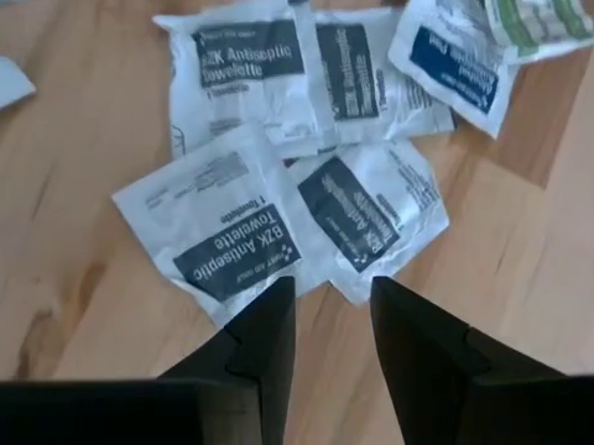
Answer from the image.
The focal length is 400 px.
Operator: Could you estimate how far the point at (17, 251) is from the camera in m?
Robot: roughly 0.120 meters
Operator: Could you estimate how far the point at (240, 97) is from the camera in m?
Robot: roughly 0.132 meters
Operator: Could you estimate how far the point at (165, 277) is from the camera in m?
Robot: roughly 0.126 meters
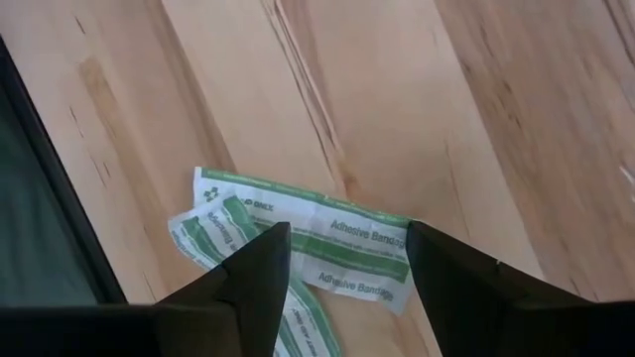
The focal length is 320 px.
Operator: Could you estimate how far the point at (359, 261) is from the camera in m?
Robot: roughly 0.118 meters
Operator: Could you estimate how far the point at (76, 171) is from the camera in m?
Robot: roughly 0.160 meters
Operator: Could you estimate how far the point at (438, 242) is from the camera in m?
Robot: roughly 0.086 meters
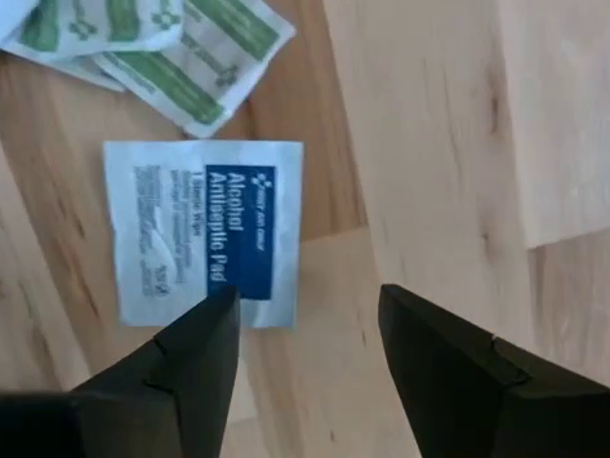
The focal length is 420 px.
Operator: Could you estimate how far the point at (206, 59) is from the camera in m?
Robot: roughly 0.093 meters
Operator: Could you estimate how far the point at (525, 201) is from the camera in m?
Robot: roughly 0.123 meters
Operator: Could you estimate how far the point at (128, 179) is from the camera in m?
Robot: roughly 0.103 meters
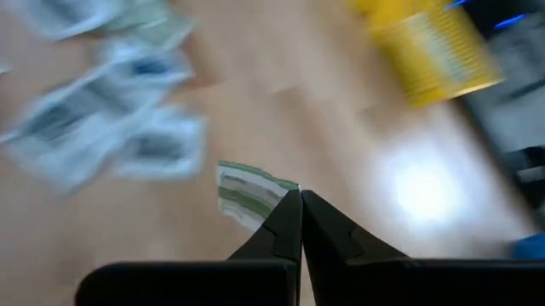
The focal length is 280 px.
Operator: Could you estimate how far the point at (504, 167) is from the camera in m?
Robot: roughly 0.379 meters
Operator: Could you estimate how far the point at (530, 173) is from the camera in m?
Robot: roughly 0.372 meters
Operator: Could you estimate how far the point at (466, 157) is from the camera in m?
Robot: roughly 0.365 meters
